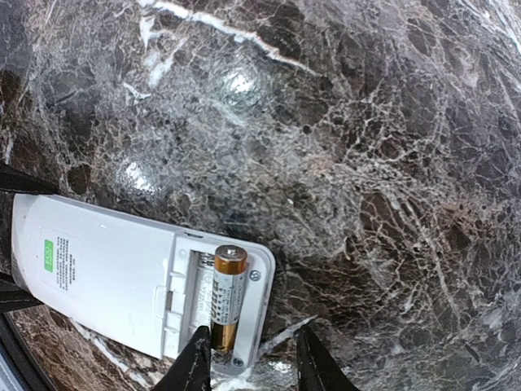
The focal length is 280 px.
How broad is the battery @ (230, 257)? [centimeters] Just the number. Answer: 1.0
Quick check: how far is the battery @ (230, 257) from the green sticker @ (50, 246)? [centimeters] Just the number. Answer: 8.9
